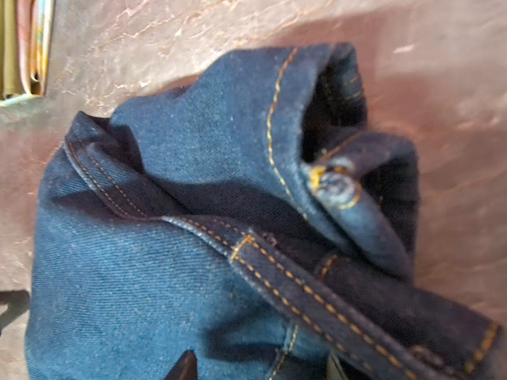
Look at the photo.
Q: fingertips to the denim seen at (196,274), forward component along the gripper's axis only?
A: It's 1.9 cm.
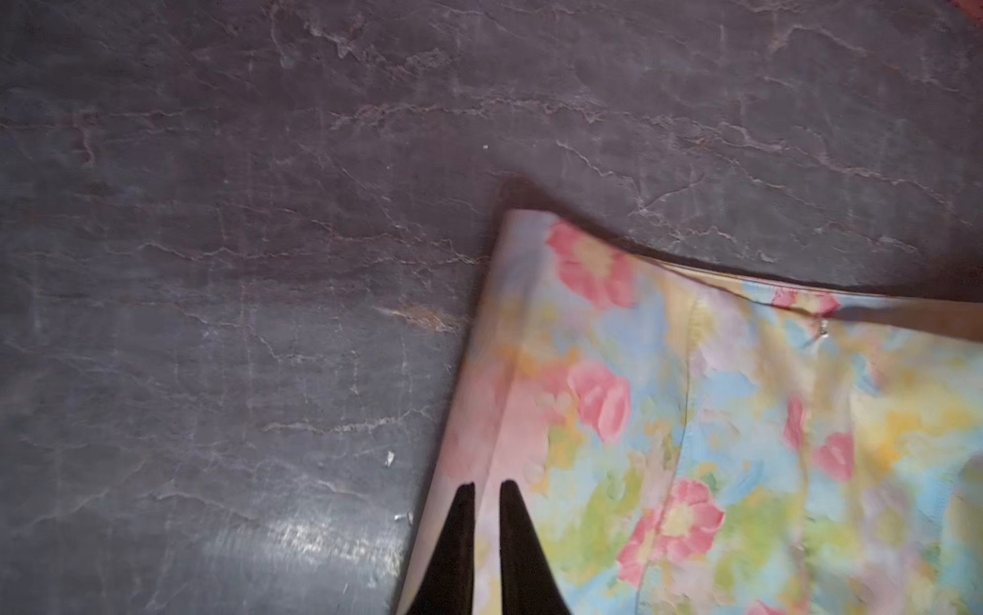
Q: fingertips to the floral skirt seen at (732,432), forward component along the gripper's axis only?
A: It's 7.3 cm.
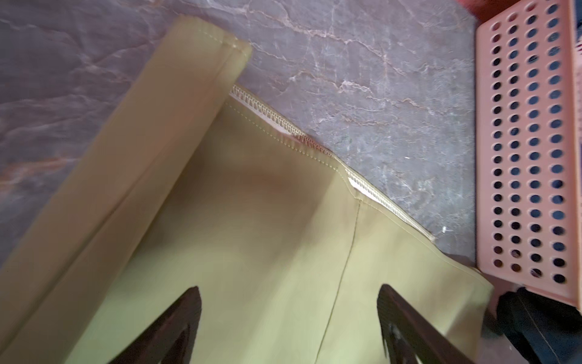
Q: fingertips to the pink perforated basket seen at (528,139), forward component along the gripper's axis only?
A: It's 15.8 cm.
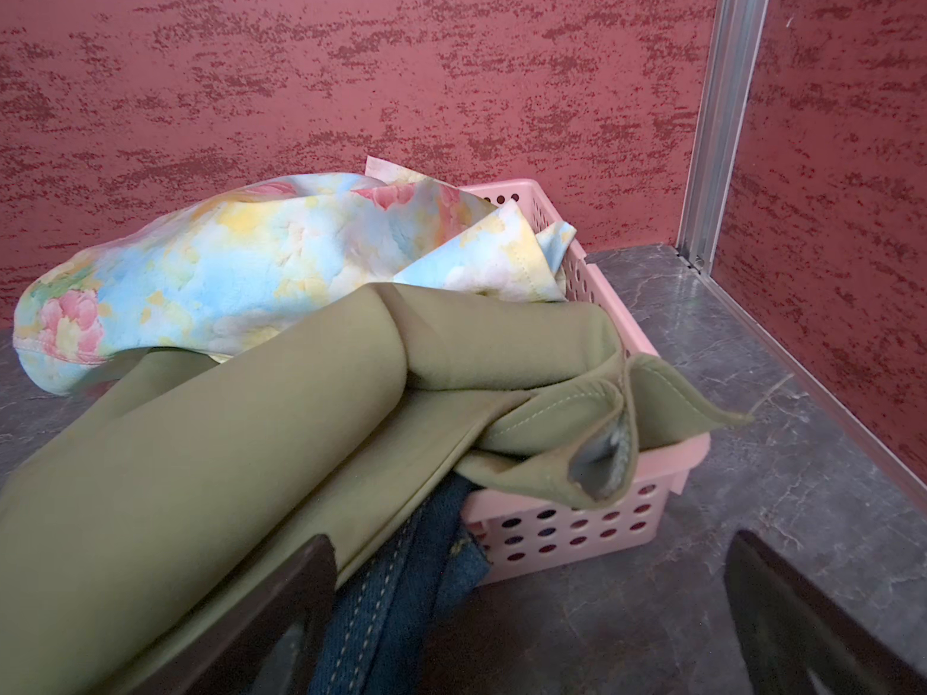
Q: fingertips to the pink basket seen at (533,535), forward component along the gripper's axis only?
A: It's 5.5 cm.
